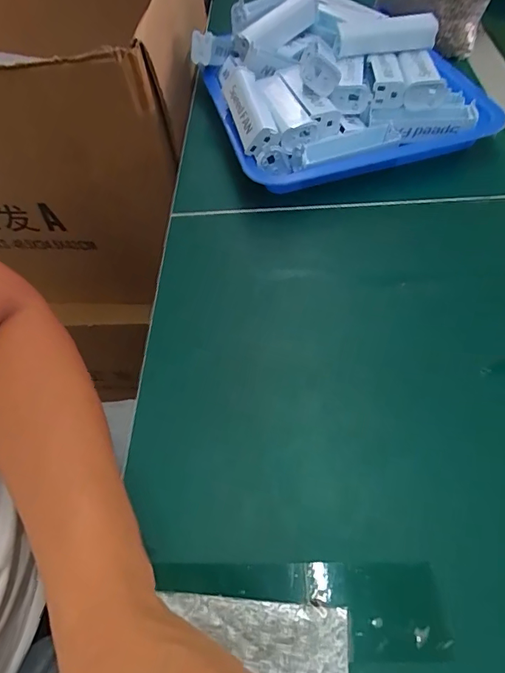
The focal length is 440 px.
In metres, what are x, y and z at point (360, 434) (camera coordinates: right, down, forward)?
(0.077, 0.069, 0.317)

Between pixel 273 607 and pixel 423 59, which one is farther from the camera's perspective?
pixel 423 59

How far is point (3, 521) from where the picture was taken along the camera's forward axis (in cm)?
32.1

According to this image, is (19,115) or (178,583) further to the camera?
(19,115)

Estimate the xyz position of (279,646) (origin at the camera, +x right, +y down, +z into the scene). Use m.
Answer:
(0.014, 0.160, 0.233)

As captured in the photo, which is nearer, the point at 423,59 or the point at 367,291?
the point at 367,291

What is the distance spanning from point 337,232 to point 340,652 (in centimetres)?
31.4

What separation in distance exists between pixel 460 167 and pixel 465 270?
13.3 centimetres

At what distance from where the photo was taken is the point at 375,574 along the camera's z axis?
250 millimetres

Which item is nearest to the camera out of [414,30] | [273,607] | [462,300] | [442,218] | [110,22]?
[273,607]

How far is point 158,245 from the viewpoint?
0.603 m

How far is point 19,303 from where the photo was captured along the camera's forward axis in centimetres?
30.3

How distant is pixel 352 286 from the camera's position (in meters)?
0.380

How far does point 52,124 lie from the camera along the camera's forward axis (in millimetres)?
474

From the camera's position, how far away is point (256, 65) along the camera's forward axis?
19.27 inches

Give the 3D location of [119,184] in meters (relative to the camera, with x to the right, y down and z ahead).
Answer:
(-0.167, -0.190, 0.541)

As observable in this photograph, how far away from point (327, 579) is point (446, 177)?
14.67 inches

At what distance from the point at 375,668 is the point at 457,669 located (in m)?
0.041

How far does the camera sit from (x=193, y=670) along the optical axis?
18.1cm

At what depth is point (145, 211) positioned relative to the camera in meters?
0.569

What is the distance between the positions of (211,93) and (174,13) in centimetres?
13.3

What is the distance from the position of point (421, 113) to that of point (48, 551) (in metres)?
0.477

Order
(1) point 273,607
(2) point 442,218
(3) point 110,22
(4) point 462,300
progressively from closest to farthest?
(1) point 273,607 → (4) point 462,300 → (2) point 442,218 → (3) point 110,22
